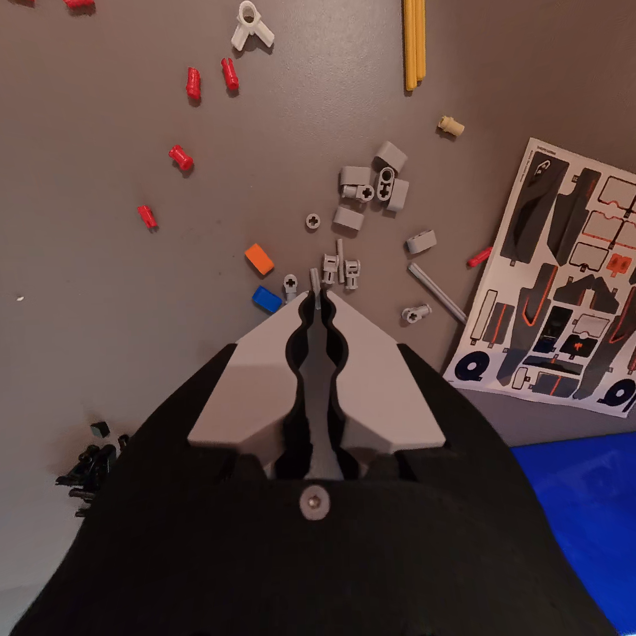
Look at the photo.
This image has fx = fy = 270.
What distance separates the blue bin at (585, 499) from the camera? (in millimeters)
The depth is 155 mm.

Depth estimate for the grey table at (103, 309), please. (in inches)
Looks like 5.7 in.

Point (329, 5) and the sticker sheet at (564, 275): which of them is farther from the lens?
That would be the sticker sheet at (564, 275).

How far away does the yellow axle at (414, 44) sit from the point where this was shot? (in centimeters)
It's about 12.2 cm away.

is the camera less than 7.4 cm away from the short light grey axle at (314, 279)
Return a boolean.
False

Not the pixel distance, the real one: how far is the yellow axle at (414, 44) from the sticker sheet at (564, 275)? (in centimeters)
Somewhere around 15.5 cm.

